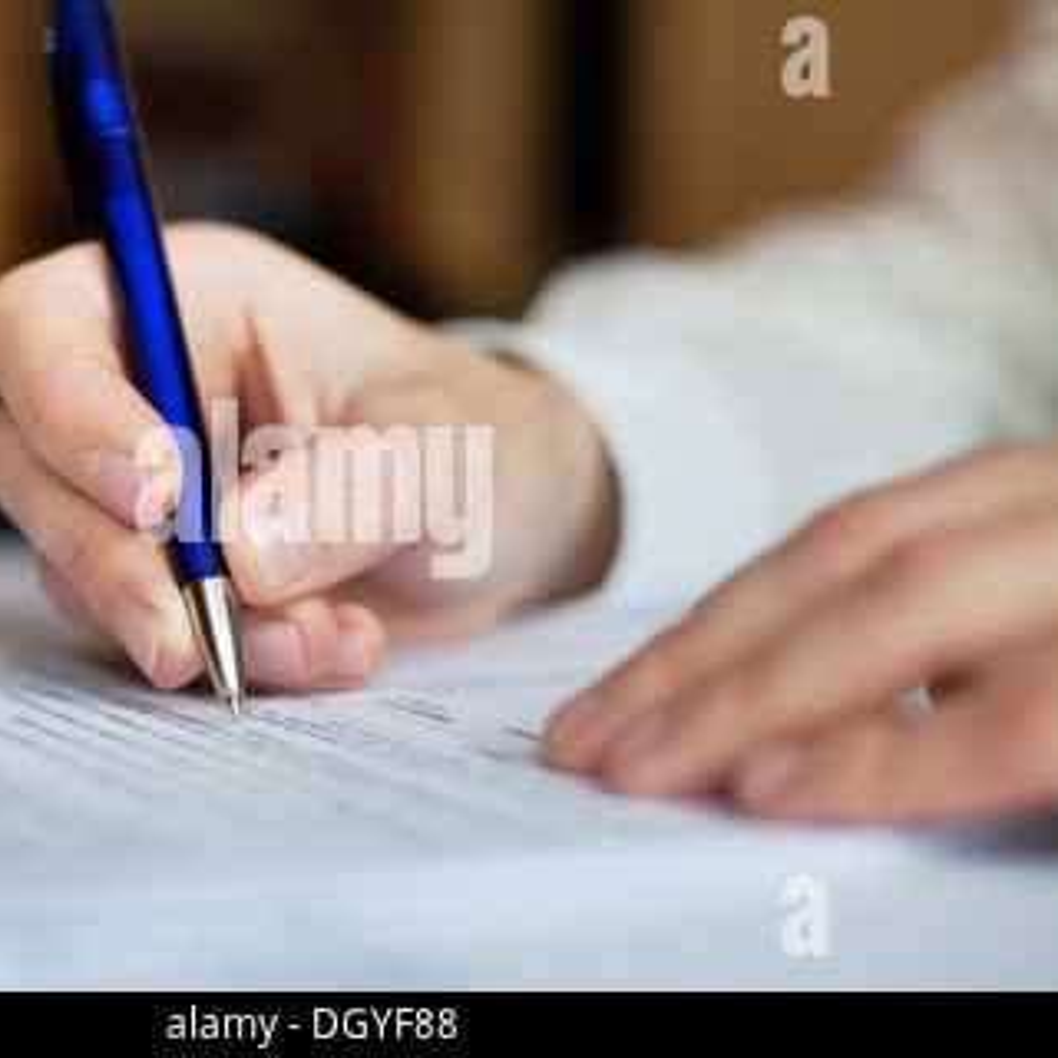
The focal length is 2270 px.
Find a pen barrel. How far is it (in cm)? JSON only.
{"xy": [160, 348], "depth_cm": 36.6}
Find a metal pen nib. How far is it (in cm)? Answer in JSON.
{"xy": [219, 636], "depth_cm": 34.4}
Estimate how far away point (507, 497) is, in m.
0.40
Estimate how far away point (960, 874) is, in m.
0.28
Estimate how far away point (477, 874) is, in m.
0.27
